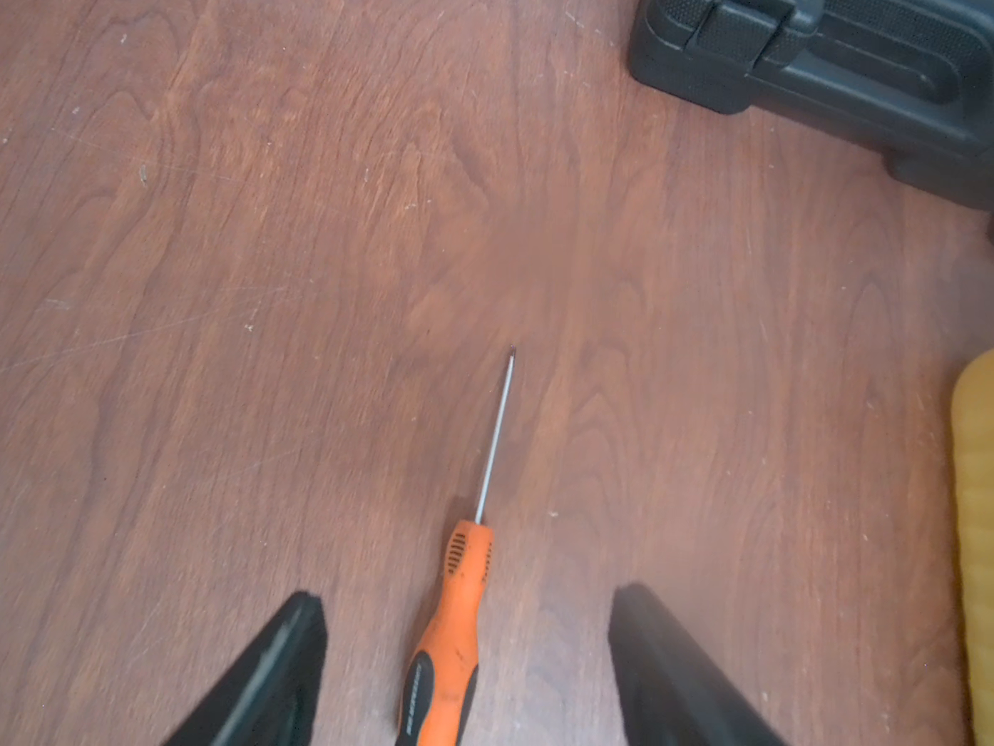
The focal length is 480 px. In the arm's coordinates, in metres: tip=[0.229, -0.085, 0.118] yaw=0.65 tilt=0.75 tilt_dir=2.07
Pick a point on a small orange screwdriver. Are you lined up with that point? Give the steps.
Small orange screwdriver: pixel (466, 573)
Going straight down, the gripper lands at: (438, 533)
Error right in the picture ≈ 0.010 m
Error up in the picture ≈ -0.011 m
Picture right, in the arm's axes = (cos(yaw), sin(yaw)) = (cos(0.65), sin(0.65)) = (0.796, 0.605)
Picture up, in the arm's axes = (-sin(yaw), cos(yaw)) = (-0.605, 0.796)
Move = error right * picture right + error up * picture up = 0.010 * (0.796, 0.605) + (-0.011) * (-0.605, 0.796) = (0.015, -0.003) m
New position = tip + move = (0.229, -0.085) + (0.015, -0.003) = (0.244, -0.088) m
Length of the move = sqrt(0.015^2 + (-0.003)^2) = 0.015 m
Lined up (within 0.02 m)? 0.015 < 0.02, so yes
